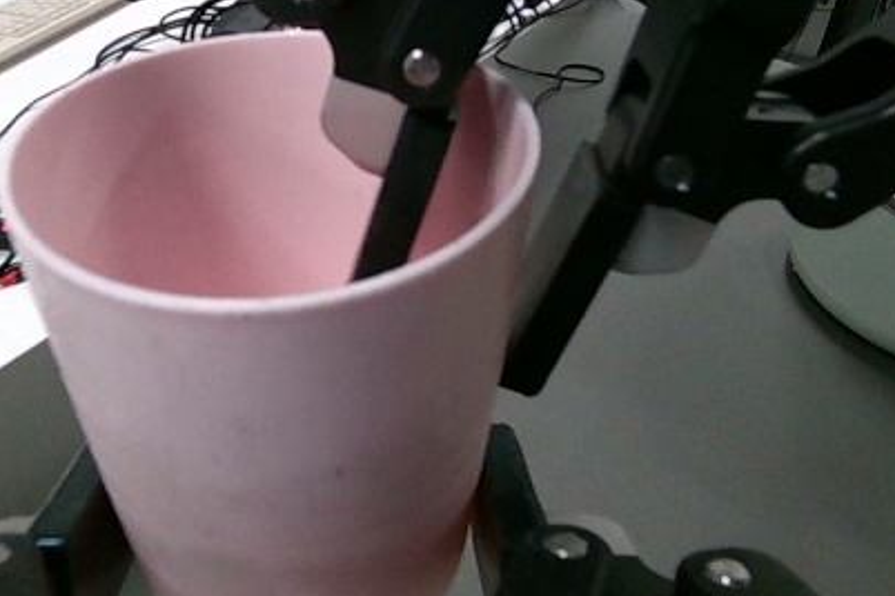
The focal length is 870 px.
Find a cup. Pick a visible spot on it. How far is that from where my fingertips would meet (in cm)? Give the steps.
Where the fingertips would meet: pixel (307, 504), depth ≈ 16.4 cm
Cup: pixel (281, 414), depth ≈ 9.1 cm
Ahead = object depth − fingertip depth = 9.1 − 16.4 = -7.3 cm
Right of the fingertips ≈ 0.2 cm
Down from the fingertips ≈ -3.7 cm
Distance = √(ahead² + right² + down²) = √((-7.3)² + 0.2² + (-3.7)²) = 8.2 cm
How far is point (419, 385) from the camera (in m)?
0.10
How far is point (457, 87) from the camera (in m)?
0.11
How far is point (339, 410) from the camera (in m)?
0.09
